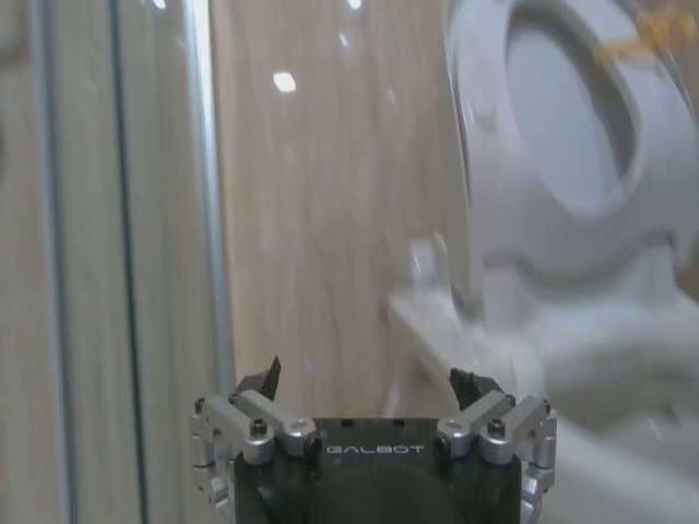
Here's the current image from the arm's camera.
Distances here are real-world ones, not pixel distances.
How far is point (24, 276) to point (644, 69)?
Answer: 46.3 inches.
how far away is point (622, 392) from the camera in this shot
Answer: 19.6 inches.
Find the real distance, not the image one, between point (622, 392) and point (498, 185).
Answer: 11.0 inches.
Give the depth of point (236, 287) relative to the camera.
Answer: 30.7 inches.
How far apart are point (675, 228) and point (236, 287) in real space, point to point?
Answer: 31.0 inches.
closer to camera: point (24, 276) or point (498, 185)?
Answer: Point (498, 185).
